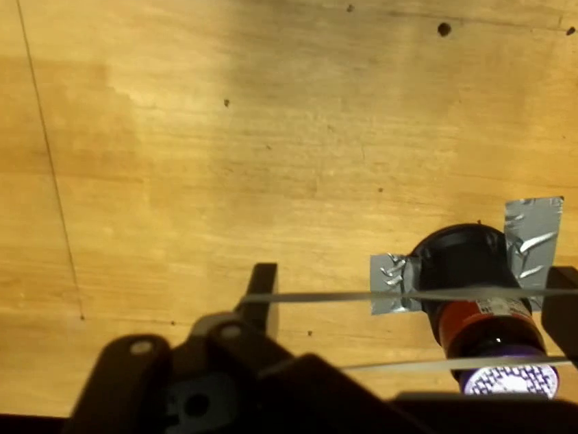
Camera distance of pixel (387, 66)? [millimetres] 366 millimetres.
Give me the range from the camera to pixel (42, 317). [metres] 0.504 metres.
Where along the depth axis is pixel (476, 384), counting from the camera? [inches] 13.2 inches.
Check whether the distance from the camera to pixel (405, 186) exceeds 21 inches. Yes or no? No.
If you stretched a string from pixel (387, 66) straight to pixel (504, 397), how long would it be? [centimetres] 31.0 centimetres.
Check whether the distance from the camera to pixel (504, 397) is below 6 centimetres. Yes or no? No.
